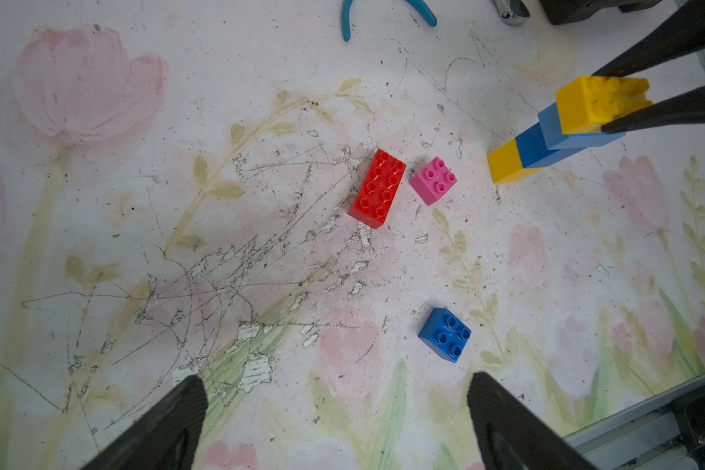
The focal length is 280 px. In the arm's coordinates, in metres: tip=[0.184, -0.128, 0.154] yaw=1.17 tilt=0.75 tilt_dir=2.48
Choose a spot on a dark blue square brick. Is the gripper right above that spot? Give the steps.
Dark blue square brick: at (444, 334)
Going straight down, the gripper lands at: (298, 343)
Error right in the image: about 0.122 m
Error up in the image: about 0.005 m
Image right, in the arm's axes = (cos(yaw), sin(yaw)) = (cos(1.17), sin(1.17)) = (0.390, 0.921)
Image up, in the arm's axes = (-sin(yaw), cos(yaw)) = (-0.921, 0.390)
Move = error right * image right + error up * image up = 0.122 * (0.390, 0.921) + 0.005 * (-0.921, 0.390) = (0.043, 0.114) m
Target = tip + move = (0.184, -0.128) + (0.043, 0.114) = (0.227, -0.014) m
Length of the move = sqrt(0.043^2 + 0.114^2) = 0.122 m
Lined up (within 0.02 m)? 0.122 >= 0.02, so no
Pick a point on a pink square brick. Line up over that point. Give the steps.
Pink square brick: at (433, 180)
Going straight down, the gripper lands at: (298, 343)
Error right in the image: about 0.125 m
Error up in the image: about 0.138 m
Image right, in the arm's axes = (cos(yaw), sin(yaw)) = (cos(1.17), sin(1.17)) = (0.390, 0.921)
Image up, in the arm's axes = (-sin(yaw), cos(yaw)) = (-0.921, 0.390)
Move = error right * image right + error up * image up = 0.125 * (0.390, 0.921) + 0.138 * (-0.921, 0.390) = (-0.078, 0.169) m
Target = tip + move = (0.184, -0.128) + (-0.078, 0.169) = (0.106, 0.041) m
Length of the move = sqrt((-0.078)^2 + 0.169^2) = 0.186 m
Lined up before moving (within 0.02 m)? 0.186 >= 0.02, so no
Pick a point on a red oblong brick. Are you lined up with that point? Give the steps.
Red oblong brick: at (377, 189)
Going straight down, the gripper lands at: (298, 343)
Error right in the image: about 0.065 m
Error up in the image: about 0.123 m
Image right, in the arm's axes = (cos(yaw), sin(yaw)) = (cos(1.17), sin(1.17)) = (0.390, 0.921)
Image up, in the arm's axes = (-sin(yaw), cos(yaw)) = (-0.921, 0.390)
Move = error right * image right + error up * image up = 0.065 * (0.390, 0.921) + 0.123 * (-0.921, 0.390) = (-0.088, 0.108) m
Target = tip + move = (0.184, -0.128) + (-0.088, 0.108) = (0.096, -0.020) m
Length of the move = sqrt((-0.088)^2 + 0.108^2) = 0.139 m
Lined up (within 0.02 m)? 0.139 >= 0.02, so no
